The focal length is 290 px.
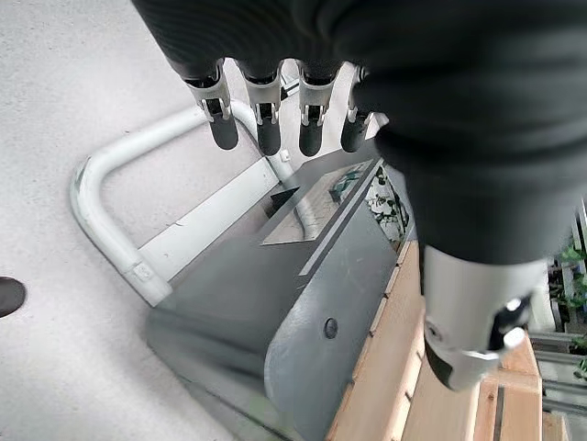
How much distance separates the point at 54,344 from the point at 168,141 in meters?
0.49

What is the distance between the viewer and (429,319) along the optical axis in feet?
0.26

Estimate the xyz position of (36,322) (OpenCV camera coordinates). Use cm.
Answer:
(-46.3, 15.1, 50.3)

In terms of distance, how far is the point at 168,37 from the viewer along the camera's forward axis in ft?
0.25

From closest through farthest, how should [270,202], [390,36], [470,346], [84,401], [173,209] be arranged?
1. [390,36]
2. [470,346]
3. [84,401]
4. [173,209]
5. [270,202]

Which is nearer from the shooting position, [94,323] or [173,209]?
[94,323]

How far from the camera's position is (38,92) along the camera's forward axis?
55.8cm

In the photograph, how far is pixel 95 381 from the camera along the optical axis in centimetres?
55.3

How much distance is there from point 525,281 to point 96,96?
81.3 cm

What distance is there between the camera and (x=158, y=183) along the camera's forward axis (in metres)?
0.69

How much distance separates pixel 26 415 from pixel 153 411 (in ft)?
0.71

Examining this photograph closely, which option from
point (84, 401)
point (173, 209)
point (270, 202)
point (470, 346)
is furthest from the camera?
point (270, 202)

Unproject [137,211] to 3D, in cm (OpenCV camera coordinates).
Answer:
(-36.9, -5.7, 65.3)

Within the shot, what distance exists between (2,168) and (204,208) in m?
0.39

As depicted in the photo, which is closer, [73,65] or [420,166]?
[420,166]

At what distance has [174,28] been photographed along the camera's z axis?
0.234ft

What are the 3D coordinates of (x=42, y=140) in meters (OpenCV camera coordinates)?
(-0.494, -0.186, 0.551)

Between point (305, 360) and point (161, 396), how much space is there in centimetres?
50.4

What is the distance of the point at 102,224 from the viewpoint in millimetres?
573

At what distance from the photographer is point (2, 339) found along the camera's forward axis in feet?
1.54

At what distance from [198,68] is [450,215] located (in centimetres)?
8.9

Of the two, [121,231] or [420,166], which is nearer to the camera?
[420,166]

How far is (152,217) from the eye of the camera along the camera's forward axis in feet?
2.21
